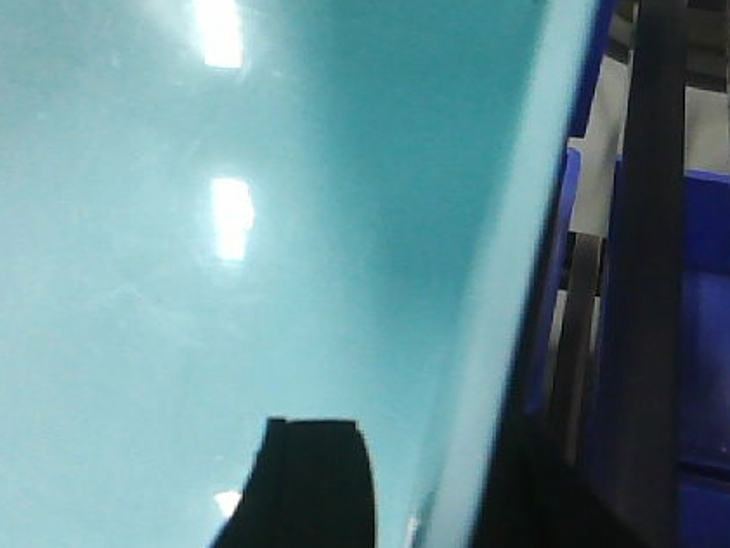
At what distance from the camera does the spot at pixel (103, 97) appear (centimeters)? 21.1 cm
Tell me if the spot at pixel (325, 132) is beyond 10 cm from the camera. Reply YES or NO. YES
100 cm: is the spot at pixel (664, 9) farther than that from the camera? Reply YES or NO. NO
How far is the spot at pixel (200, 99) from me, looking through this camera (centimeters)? 21.4 cm
